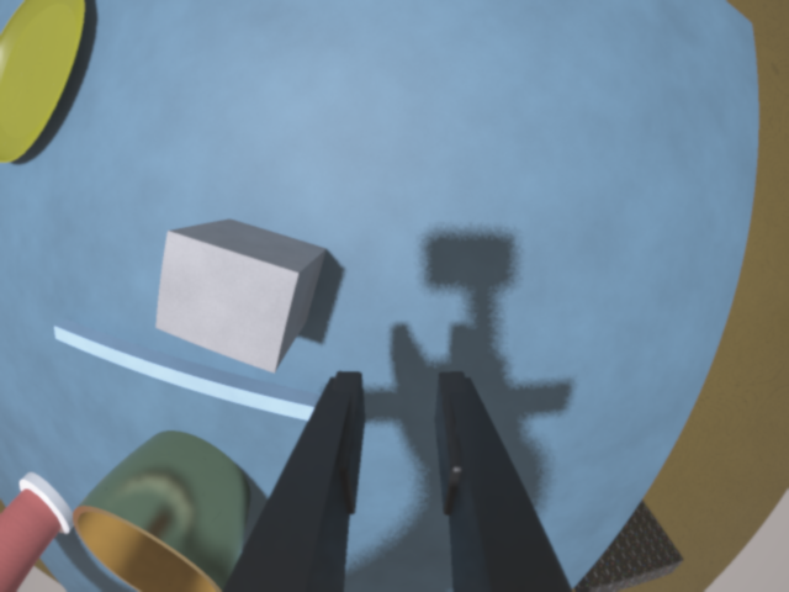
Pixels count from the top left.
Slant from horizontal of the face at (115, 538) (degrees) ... 87 deg
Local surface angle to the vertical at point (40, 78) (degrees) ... 90 deg
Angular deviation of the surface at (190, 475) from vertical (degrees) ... 6 deg
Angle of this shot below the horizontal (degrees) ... 74 deg
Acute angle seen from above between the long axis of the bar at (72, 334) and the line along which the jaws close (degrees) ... 12 deg
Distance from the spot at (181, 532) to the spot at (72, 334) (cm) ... 15.5 cm
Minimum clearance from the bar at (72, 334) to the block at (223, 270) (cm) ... 4.5 cm
